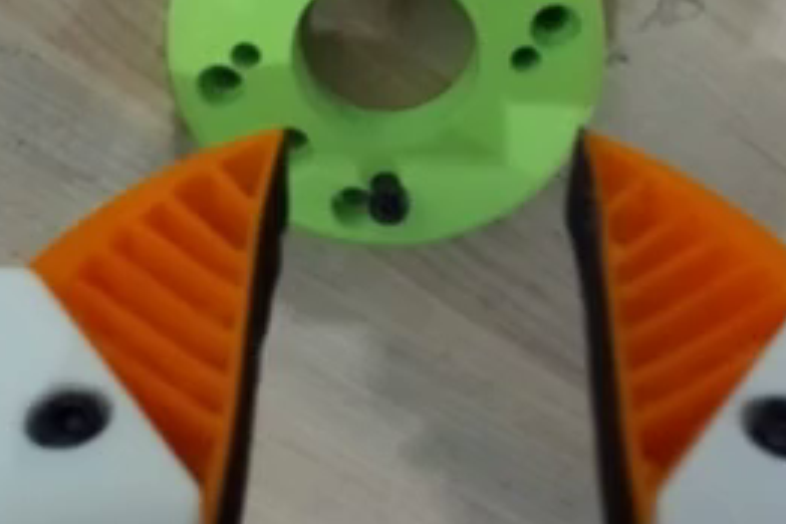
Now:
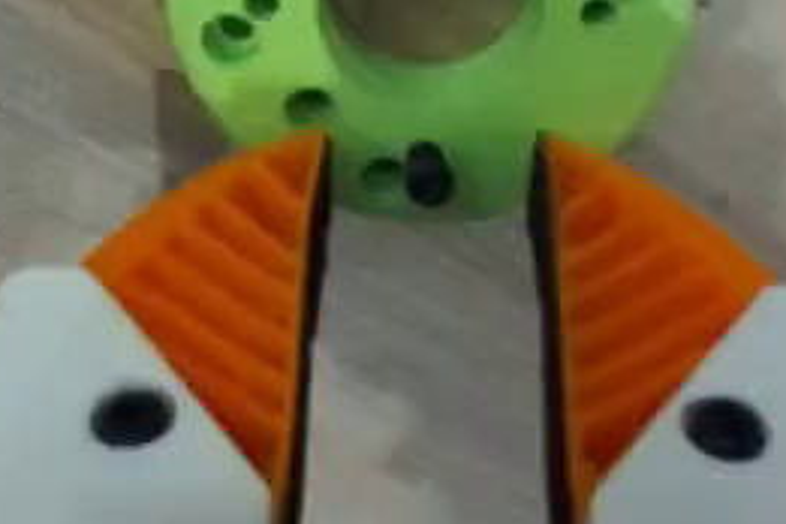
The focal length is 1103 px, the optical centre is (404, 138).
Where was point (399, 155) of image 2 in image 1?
[364, 184]
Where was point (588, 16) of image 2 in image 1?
[518, 63]
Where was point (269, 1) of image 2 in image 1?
[252, 53]
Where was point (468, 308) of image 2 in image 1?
[427, 328]
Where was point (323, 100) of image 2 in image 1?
[296, 131]
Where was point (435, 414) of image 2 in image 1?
[399, 428]
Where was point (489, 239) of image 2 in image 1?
[444, 265]
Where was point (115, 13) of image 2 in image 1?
[125, 62]
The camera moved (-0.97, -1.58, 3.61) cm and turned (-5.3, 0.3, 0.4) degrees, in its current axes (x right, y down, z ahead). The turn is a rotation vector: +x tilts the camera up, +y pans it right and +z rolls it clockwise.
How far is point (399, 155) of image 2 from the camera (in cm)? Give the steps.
In image 1: (364, 184)
Lens distortion: small
Without the rotation = (364, 184) rotated by (5.3, -0.3, -0.4) degrees = (358, 82)
Parallax in y = 82 - 155 = -73 px
Pixels from centre = 82 - 138 = -56 px
Depth = (focal length * move down - pixels from centre * move ahead) / parallax = (1103 * (-1.58) - (-56) * 3.61) / (-73) = (-1742.74 - (-202.16)) / (-73) = -1540.58 / (-73) = 21.1 cm
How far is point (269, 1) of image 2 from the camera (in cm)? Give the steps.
In image 1: (252, 53)
Lens distortion: small
Without the rotation = (252, 53) rotated by (5.3, -0.3, -0.4) degrees = (243, -50)
Parallax in y = -50 - 1 = -51 px
Pixels from centre = -50 - 138 = -188 px
Depth = (focal length * move down - pixels from centre * move ahead) / parallax = (1103 * (-1.58) - (-188) * 3.61) / (-51) = (-1742.74 - (-678.68)) / (-51) = -1064.06 / (-51) = 20.9 cm
